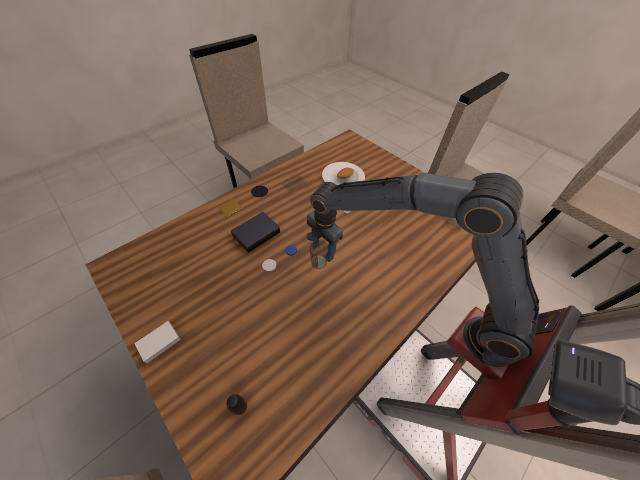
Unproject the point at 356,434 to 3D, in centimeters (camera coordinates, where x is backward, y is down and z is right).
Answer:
(-147.5, 102.7, 19.3)

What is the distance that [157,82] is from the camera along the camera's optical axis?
2.941 m

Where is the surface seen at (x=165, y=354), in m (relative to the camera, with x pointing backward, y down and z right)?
(-0.964, 0.395, -0.533)

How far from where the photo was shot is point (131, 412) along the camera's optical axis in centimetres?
150.6

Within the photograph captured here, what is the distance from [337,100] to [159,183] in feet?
8.047

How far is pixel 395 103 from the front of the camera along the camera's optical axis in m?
3.721

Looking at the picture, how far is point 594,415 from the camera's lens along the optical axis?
40.8 centimetres

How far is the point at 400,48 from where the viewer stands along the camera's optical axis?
3.824 meters

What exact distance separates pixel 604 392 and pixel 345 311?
0.748 meters

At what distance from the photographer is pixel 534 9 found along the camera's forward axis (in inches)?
105.84

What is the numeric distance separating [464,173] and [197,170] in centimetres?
238.2

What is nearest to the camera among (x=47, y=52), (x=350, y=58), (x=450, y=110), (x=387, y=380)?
(x=387, y=380)

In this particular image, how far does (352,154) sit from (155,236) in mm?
1159

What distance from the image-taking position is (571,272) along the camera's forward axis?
2144mm

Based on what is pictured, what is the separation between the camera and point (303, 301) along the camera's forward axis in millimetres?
1100

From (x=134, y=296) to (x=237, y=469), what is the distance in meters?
0.721

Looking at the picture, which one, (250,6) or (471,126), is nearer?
(471,126)

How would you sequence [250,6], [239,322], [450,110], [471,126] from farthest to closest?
[450,110] → [250,6] → [471,126] → [239,322]

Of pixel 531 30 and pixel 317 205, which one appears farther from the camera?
pixel 531 30

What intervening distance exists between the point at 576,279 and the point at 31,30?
4593 mm

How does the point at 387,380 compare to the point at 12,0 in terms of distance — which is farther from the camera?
the point at 12,0

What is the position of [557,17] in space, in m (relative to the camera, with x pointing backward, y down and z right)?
(-2.606, -2.076, 2.216)

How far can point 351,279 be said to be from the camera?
1.168 meters
